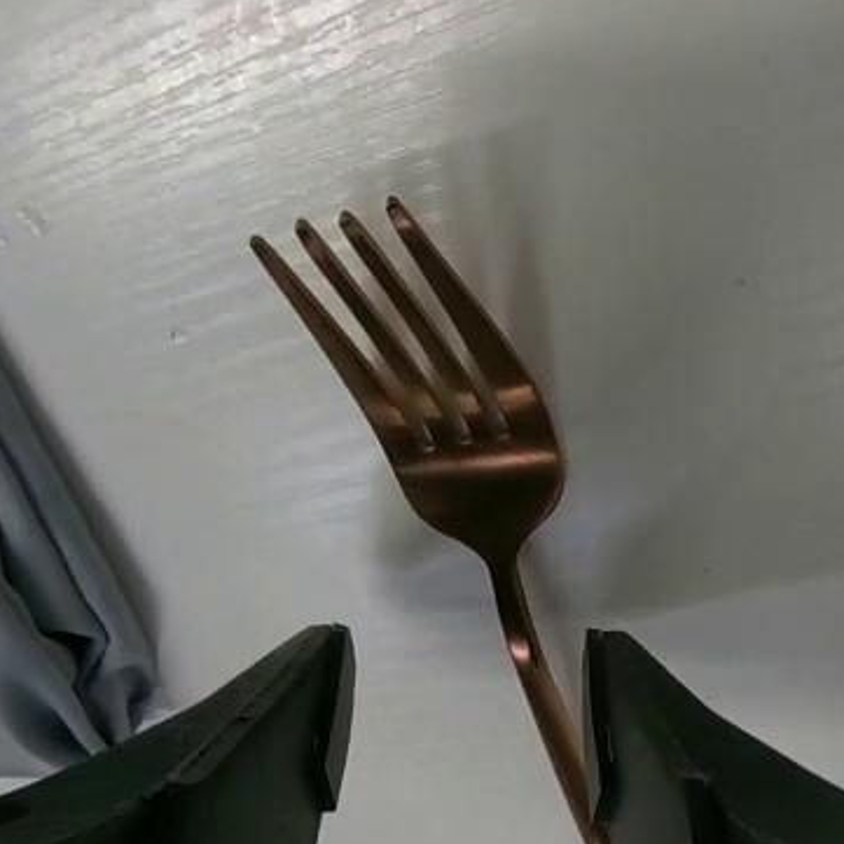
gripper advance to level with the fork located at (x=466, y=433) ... 0.016m
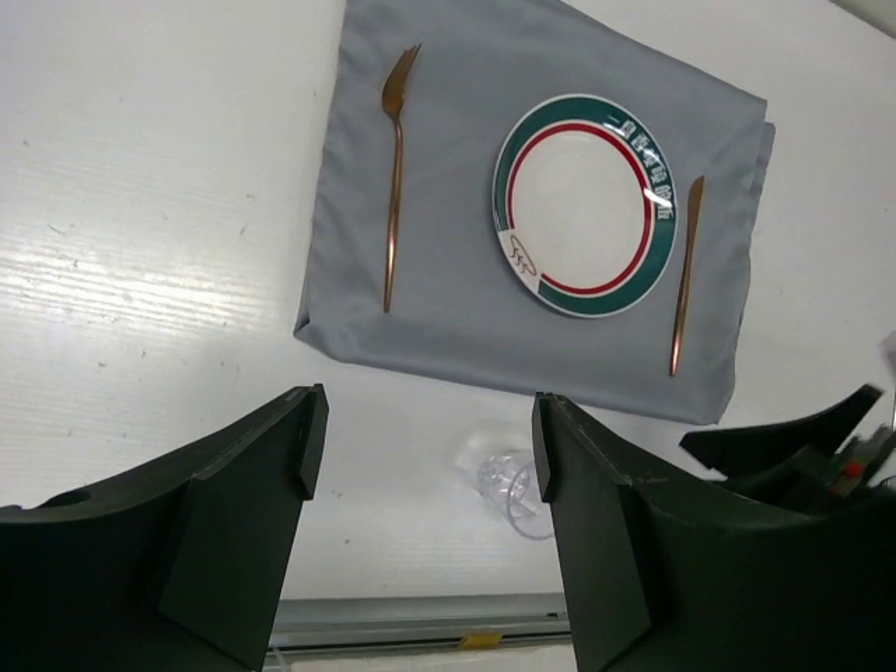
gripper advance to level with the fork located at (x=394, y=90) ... 0.353m
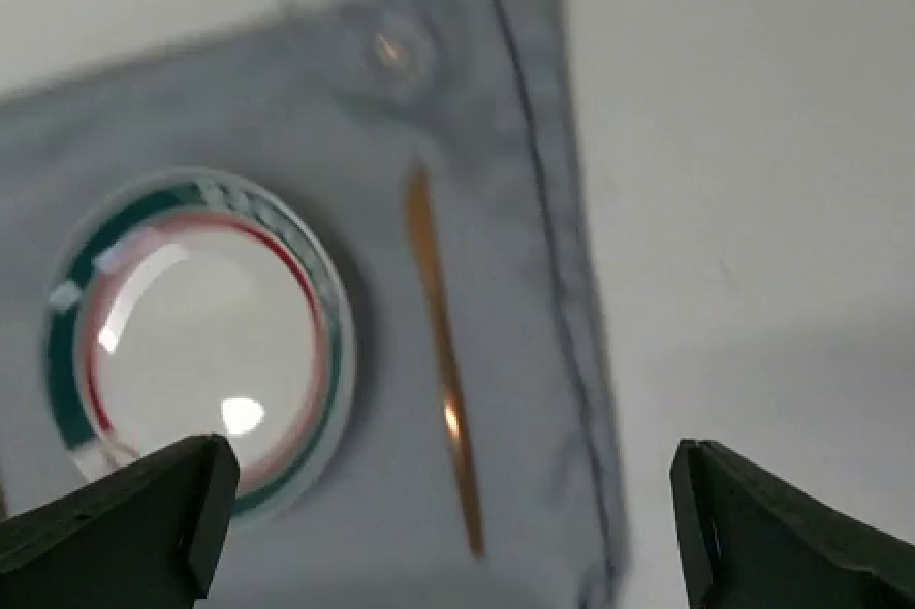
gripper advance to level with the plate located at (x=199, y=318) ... 0.234m
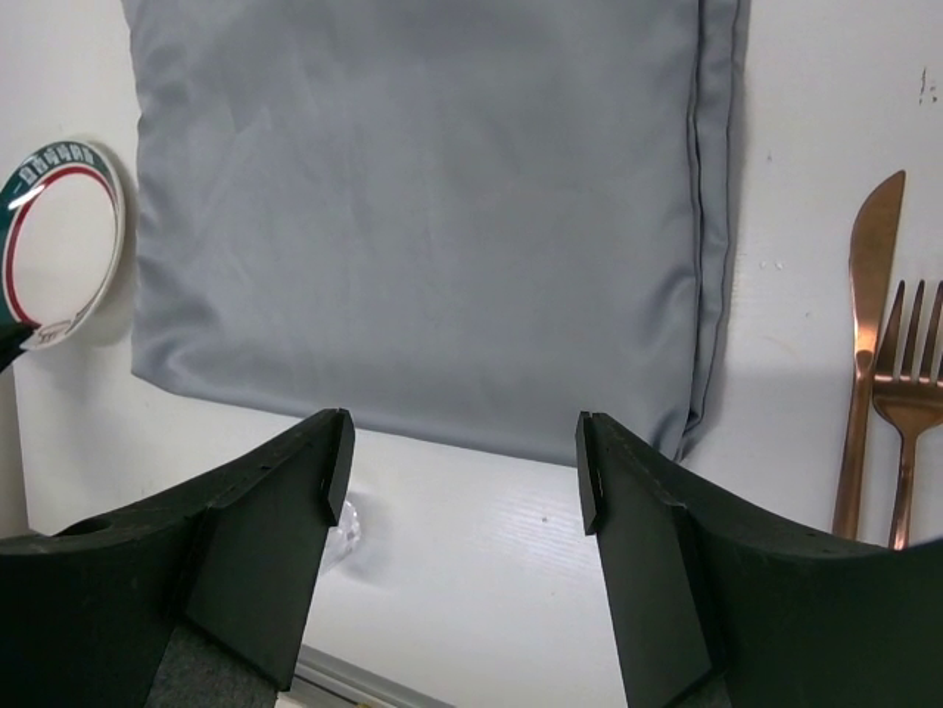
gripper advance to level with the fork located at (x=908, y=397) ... 0.051m
